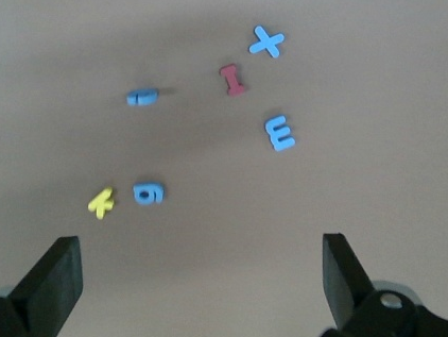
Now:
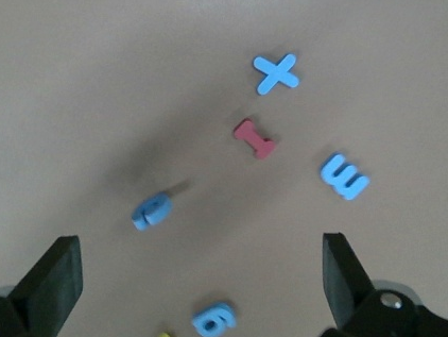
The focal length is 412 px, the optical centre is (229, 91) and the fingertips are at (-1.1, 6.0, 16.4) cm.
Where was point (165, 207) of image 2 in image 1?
[152, 97]
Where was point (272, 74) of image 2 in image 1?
[263, 42]
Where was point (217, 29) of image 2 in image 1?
out of view
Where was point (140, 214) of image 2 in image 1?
[134, 94]
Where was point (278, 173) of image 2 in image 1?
[238, 112]
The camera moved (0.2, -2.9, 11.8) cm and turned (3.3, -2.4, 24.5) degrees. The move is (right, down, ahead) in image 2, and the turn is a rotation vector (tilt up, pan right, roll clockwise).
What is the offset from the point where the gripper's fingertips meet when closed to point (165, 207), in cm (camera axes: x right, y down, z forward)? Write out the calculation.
Same point in image 1: (152, 97)
Lens distortion: small
With the camera's turn undone = (152, 97) rotated by (-3.3, 2.4, -24.5) degrees = (183, 148)
Shift in y = 148 - 207 = -59 px
Pixels from centre = 148 - 91 = 57 px
Depth = (focal length * move down - pixels from centre * move ahead) / shift = (412 * (-2.9) - 57 * 11.8) / (-59) = (-1194.8 - 672.6) / (-59) = -1867.4 / (-59) = 31.7 cm
Right of the camera = (x - centre x) * depth / focal length = (165 - 229) * 31.7 / 412 = -4.9 cm
Down from the camera = (y - centre y) * depth / focal length = (207 - 91) * 31.7 / 412 = 8.9 cm
From the fingertips = (right, down, depth) - fingertips = (-4.9, 8.9, 31.7) - (-1.1, 6.0, 16.4) = (-3.8, 2.9, 15.3) cm
Is that point where the fingertips would close? no
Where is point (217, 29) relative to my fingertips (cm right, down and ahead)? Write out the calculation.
Same point in image 1: out of view, so can't triangulate
Depth by eye ≈ 30.7 cm
Right of the camera = (x - centre x) * depth / focal length = (217 - 229) * 30.7 / 412 = -0.9 cm
Down from the camera = (y - centre y) * depth / focal length = (29 - 91) * 30.7 / 412 = -4.6 cm
From the fingertips = (right, down, depth) - fingertips = (-0.9, -4.6, 30.7) - (-1.1, 6.0, 16.4) = (0.2, -10.6, 14.3) cm
Is that point where the fingertips would close? no
